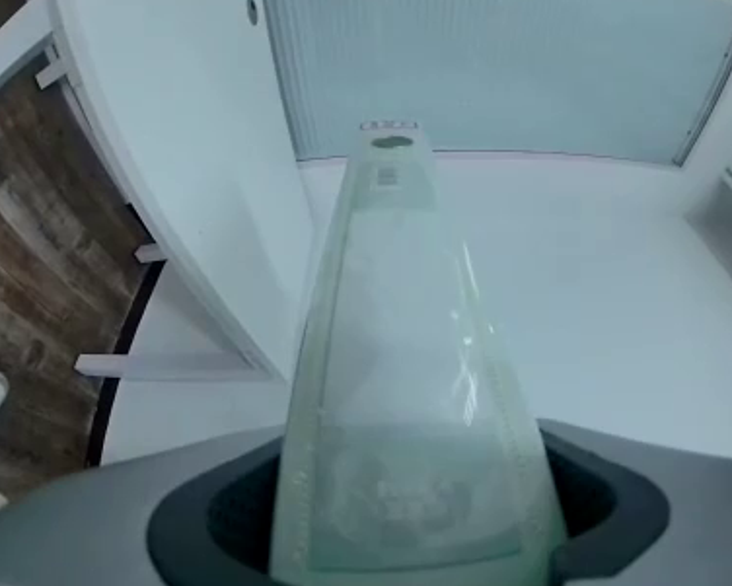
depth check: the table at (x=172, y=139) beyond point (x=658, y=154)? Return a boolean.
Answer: False
